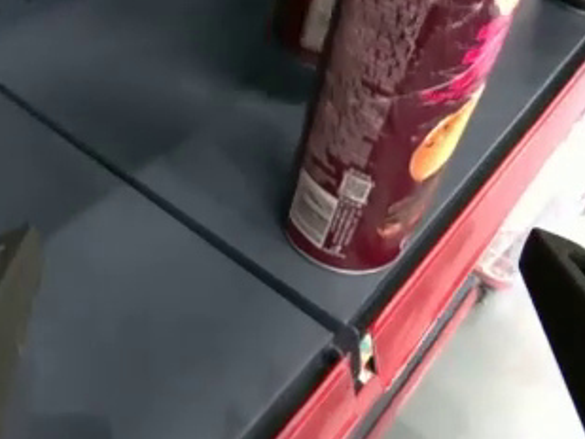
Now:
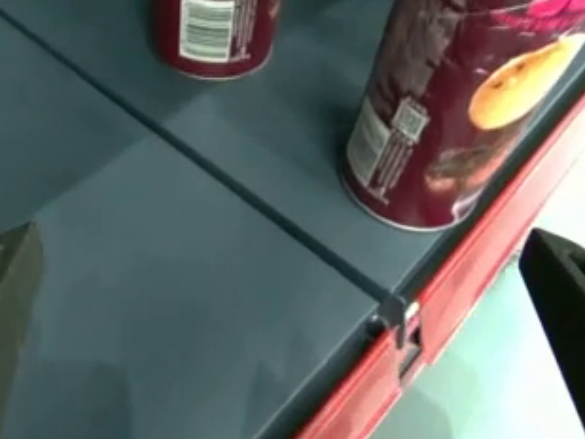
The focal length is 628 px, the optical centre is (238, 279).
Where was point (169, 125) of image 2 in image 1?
[140, 177]
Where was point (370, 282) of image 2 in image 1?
[327, 316]
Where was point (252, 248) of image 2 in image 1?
[218, 288]
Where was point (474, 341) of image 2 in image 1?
[456, 372]
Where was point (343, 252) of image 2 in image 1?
[301, 289]
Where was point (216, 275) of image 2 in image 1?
[185, 313]
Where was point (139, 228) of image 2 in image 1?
[113, 271]
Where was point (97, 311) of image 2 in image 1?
[75, 349]
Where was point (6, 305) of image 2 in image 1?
on the gripper
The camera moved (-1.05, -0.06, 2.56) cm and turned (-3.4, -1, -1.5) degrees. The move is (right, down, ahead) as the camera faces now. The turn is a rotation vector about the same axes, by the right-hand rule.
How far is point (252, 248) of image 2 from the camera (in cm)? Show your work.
Same point in image 1: (218, 288)
Lens distortion: small
Corrected for the turn = (218, 288) rotated by (3.4, 1, 1.5) degrees = (229, 250)
Parallax in x = 229 − 252 = -23 px
Pixels from centre = 229 − 238 = -9 px
Depth = (focal length × move right − pixels from centre × move ahead) / parallax = (628 × (-1.05) − (-9) × 2.56) / (-23) = (-659.4 − (-23.04)) / (-23) = -636.36 / (-23) = 27.7 cm
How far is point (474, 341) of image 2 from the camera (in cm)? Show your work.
Same point in image 1: (456, 372)
Lens distortion: small
Corrected for the turn = (456, 372) rotated by (3.4, 1, 1.5) degrees = (465, 340)
Parallax in x = 465 − 474 = -9 px, too small to triangulate
Depth ≈ 134.0 cm
